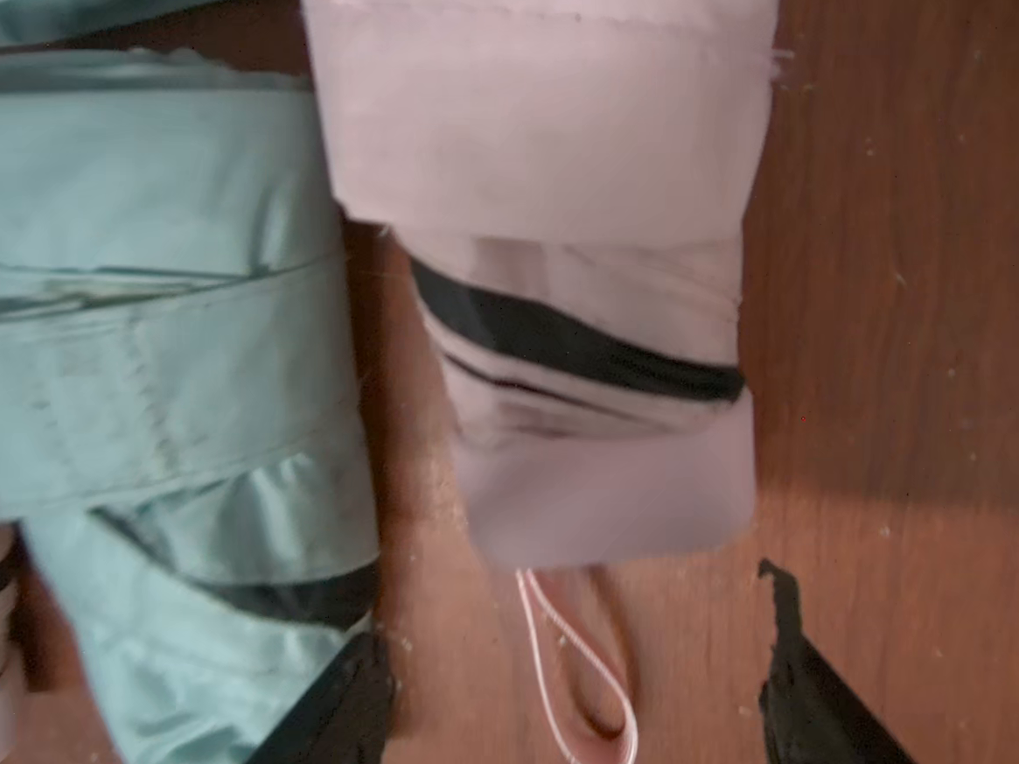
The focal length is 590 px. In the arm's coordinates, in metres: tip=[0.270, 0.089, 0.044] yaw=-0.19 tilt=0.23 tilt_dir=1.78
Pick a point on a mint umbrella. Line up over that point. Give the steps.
Mint umbrella: pixel (153, 362)
Where the gripper would land: (606, 546)
Gap right in the image ≈ -0.070 m
Gap up in the image ≈ 0.046 m
Image right, in the arm's axes = (cos(yaw), sin(yaw)) = (cos(-0.19), sin(-0.19)) = (0.982, -0.189)
Image up, in the arm's axes = (-sin(yaw), cos(yaw)) = (0.189, 0.982)
Move = gap right * image right + gap up * image up = -0.070 * (0.982, -0.189) + 0.046 * (0.189, 0.982) = (-0.060, 0.058) m
Goal = tip + move = (0.270, 0.089) + (-0.060, 0.058) = (0.210, 0.147) m
Distance to move = sqrt((-0.060)^2 + 0.058^2) = 0.083 m
Lined up to begin with (within 0.02 m)? 0.083 >= 0.02, so no
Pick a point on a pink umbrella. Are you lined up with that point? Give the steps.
Pink umbrella: pixel (588, 362)
Where the gripper would land: (606, 546)
Gap right in the image ≈ -0.001 m
Gap up in the image ≈ 0.049 m
Image right, in the arm's axes = (cos(yaw), sin(yaw)) = (cos(-0.19), sin(-0.19)) = (0.982, -0.189)
Image up, in the arm's axes = (-sin(yaw), cos(yaw)) = (0.189, 0.982)
Move = gap right * image right + gap up * image up = -0.001 * (0.982, -0.189) + 0.049 * (0.189, 0.982) = (0.008, 0.048) m
Goal = tip + move = (0.270, 0.089) + (0.008, 0.048) = (0.278, 0.137) m
Distance to move = sqrt(0.008^2 + 0.048^2) = 0.049 m
Lined up (within 0.02 m)? 0.049 >= 0.02, so no
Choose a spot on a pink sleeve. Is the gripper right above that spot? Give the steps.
Pink sleeve: pixel (542, 0)
Where the gripper would land: (606, 546)
Gap right in the image ≈ -0.006 m
Gap up in the image ≈ 0.090 m
Image right, in the arm's axes = (cos(yaw), sin(yaw)) = (cos(-0.19), sin(-0.19)) = (0.982, -0.189)
Image up, in the arm's axes = (-sin(yaw), cos(yaw)) = (0.189, 0.982)
Move = gap right * image right + gap up * image up = -0.006 * (0.982, -0.189) + 0.090 * (0.189, 0.982) = (0.011, 0.090) m
Goal = tip + move = (0.270, 0.089) + (0.011, 0.090) = (0.281, 0.179) m
Distance to move = sqrt(0.011^2 + 0.090^2) = 0.091 m
Lined up (within 0.02 m)? 0.091 >= 0.02, so no
